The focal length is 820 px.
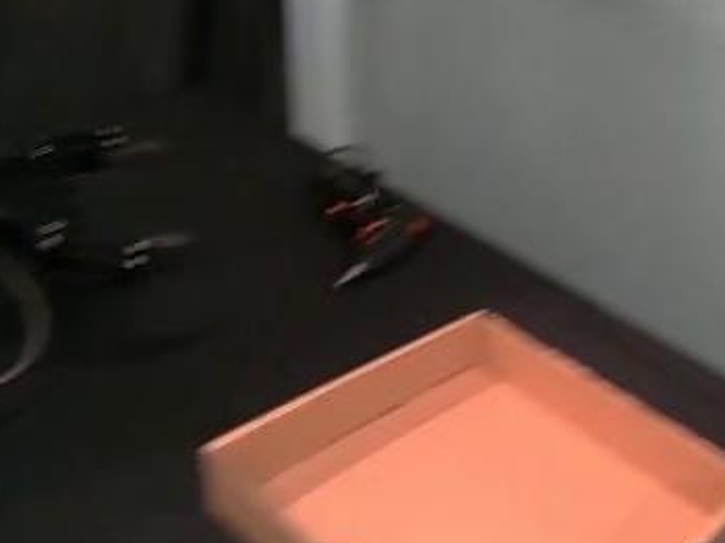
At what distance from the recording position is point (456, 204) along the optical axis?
113.0 cm

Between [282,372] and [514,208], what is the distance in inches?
23.30

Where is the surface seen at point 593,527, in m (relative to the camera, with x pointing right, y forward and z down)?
(0.122, 0.417, 0.136)

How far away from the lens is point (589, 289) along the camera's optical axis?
97.5 centimetres

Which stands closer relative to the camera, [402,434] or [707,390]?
[402,434]

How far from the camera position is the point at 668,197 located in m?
0.85

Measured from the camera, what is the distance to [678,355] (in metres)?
0.56

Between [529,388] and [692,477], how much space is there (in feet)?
0.38

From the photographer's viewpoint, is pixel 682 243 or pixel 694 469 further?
pixel 682 243

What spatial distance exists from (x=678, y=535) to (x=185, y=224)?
0.44m

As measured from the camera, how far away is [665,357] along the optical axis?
1.817 feet

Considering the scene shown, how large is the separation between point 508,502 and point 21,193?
0.31 metres

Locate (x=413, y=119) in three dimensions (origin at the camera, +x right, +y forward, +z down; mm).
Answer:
(74, 1153, -214)

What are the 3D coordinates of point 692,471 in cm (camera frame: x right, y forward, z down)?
(18.1, 42.8, 11.0)

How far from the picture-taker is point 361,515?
42.1 centimetres

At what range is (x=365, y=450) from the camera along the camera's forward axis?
18.13 inches

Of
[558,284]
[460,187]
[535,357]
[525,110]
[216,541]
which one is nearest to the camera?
[216,541]

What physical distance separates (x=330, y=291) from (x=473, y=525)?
0.785 ft

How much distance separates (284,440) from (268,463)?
14 mm

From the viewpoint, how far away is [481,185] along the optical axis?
1076mm

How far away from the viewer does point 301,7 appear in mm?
1173

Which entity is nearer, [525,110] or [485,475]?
[485,475]

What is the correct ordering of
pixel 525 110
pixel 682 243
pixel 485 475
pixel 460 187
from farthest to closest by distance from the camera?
pixel 460 187 > pixel 525 110 > pixel 682 243 > pixel 485 475
